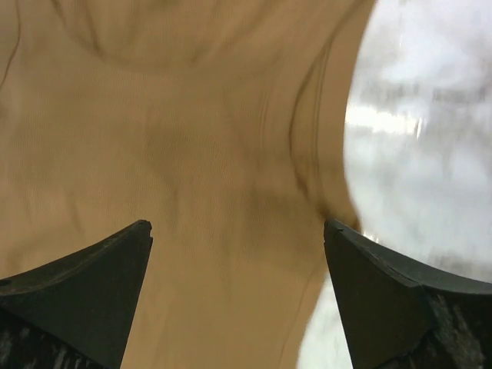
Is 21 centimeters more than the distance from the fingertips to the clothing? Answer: Yes
